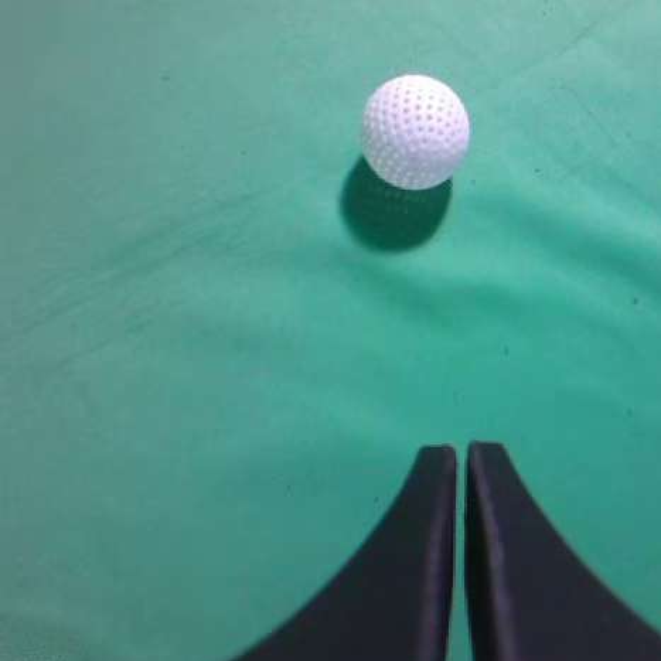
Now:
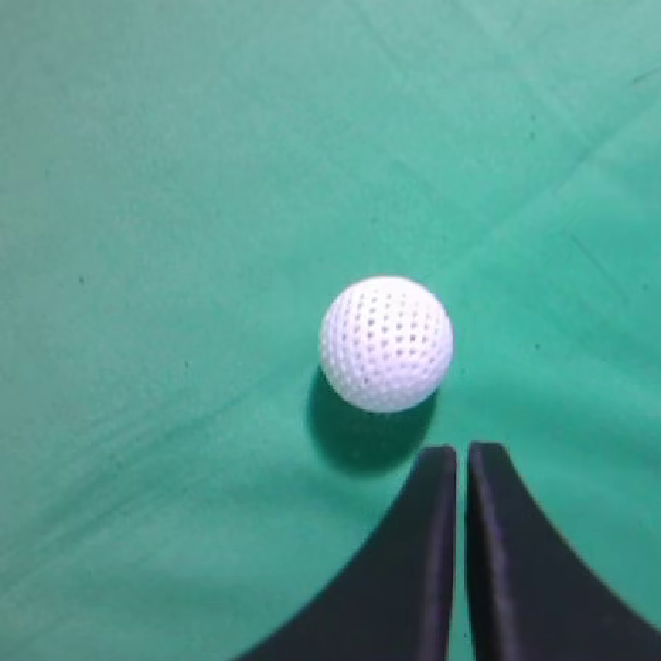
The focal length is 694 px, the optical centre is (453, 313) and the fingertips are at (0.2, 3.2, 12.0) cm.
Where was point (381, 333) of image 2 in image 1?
[415, 110]
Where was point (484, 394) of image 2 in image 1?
[490, 203]
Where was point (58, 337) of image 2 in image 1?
[141, 119]
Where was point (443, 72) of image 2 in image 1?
out of view
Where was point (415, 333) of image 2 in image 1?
[441, 116]
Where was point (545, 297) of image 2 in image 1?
[546, 134]
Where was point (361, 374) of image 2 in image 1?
[398, 143]
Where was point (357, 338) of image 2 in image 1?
[395, 113]
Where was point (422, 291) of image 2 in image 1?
[449, 90]
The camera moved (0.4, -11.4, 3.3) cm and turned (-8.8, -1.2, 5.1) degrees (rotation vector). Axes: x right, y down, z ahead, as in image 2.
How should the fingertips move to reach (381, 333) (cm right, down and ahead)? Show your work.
Match in image 1: (415, 110)
Lens distortion: small
With the camera's turn undone = (415, 110) rotated by (8.8, 1.2, -5.1) degrees = (404, -8)
Parallax in y = -8 - 333 = -341 px
Pixels from centre = -8 - 313 = -321 px
Depth = (focal length * move down - pixels from centre * move ahead) / parallax = (694 * (-11.4) - (-321) * 3.3) / (-341) = (-7911.6 - (-1059.3)) / (-341) = -6852.3 / (-341) = 20.1 cm
Right of the camera = (x - centre x) * depth / focal length = (381 - 453) * 20.1 / 694 = -2.1 cm
Down from the camera = (y - centre y) * depth / focal length = (333 - 313) * 20.1 / 694 = 0.6 cm
From the fingertips = (right, down, depth) - fingertips = (-2.1, 0.6, 20.1) - (0.2, 3.2, 12.0) = (-2.3, -2.6, 8.1) cm
Would closing now pinch that exact spot? no
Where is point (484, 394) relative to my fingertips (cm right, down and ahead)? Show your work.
Match in image 1: (490, 203)
Lens distortion: small
With the camera's turn undone = (490, 203) rotated by (8.8, 1.2, -5.1) degrees = (491, 86)
Parallax in y = 86 - 394 = -308 px
Pixels from centre = 86 - 313 = -227 px
Depth = (focal length * move down - pixels from centre * move ahead) / parallax = (694 * (-11.4) - (-227) * 3.3) / (-308) = (-7911.6 - (-749.1)) / (-308) = -7162.5 / (-308) = 23.3 cm
Right of the camera = (x - centre x) * depth / focal length = (484 - 453) * 23.3 / 694 = 1.0 cm
Down from the camera = (y - centre y) * depth / focal length = (394 - 313) * 23.3 / 694 = 2.7 cm
From the fingertips = (right, down, depth) - fingertips = (1.0, 2.7, 23.3) - (0.2, 3.2, 12.0) = (0.8, -0.5, 11.3) cm
Would closing now pinch that exact spot? no
